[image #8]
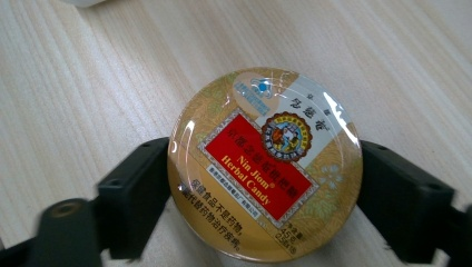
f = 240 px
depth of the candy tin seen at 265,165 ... 84 millimeters
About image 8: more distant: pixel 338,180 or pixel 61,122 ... Pixel 61,122
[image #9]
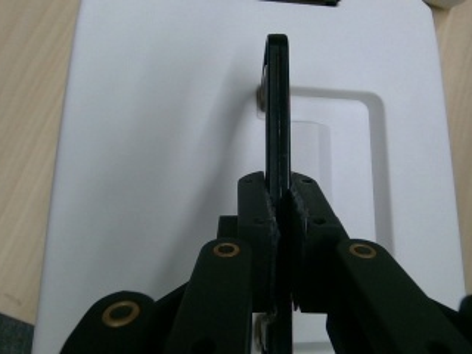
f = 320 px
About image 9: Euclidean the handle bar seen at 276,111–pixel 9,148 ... 197 millimeters
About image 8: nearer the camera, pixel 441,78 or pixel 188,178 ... Pixel 188,178
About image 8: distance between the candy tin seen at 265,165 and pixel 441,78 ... 99 millimeters
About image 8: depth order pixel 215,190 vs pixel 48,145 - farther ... Pixel 48,145
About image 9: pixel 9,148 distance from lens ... 218 millimeters
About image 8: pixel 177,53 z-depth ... 117 millimeters
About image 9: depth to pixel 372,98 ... 203 millimeters
